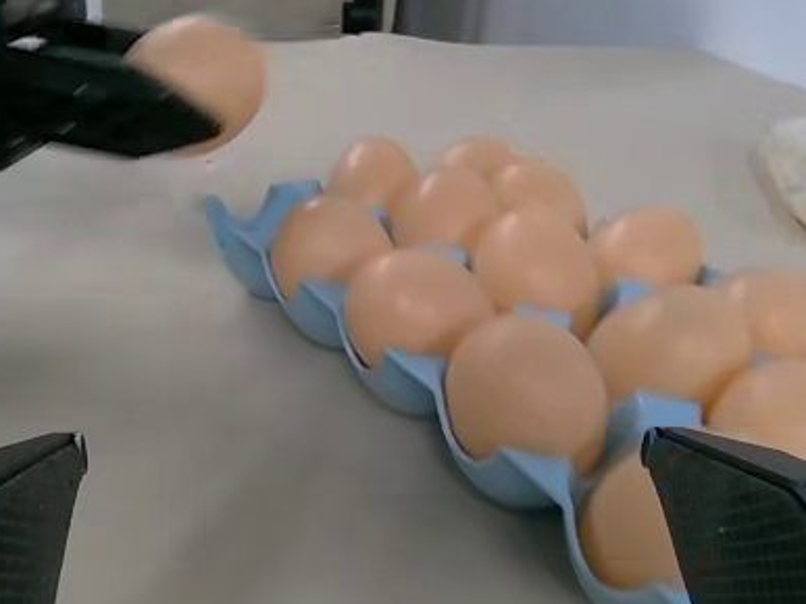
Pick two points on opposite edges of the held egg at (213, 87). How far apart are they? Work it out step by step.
True span ≈ 3.8 cm
Endpoints: (179, 18), (236, 134)
Apparent span = √((236 - 179)² + (134 - 18)²) = 129 px
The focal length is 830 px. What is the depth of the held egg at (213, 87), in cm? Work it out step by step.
Depth = focal length × true span / apparent span = 830 × 3.8 / 129 = 24.4 cm
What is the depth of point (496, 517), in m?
0.23
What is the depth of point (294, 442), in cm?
26.0
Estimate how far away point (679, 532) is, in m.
0.10
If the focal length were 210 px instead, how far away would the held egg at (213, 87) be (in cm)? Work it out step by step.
Depth = focal length × true span / apparent span = 210 × 3.8 / 129 = 6.2 cm
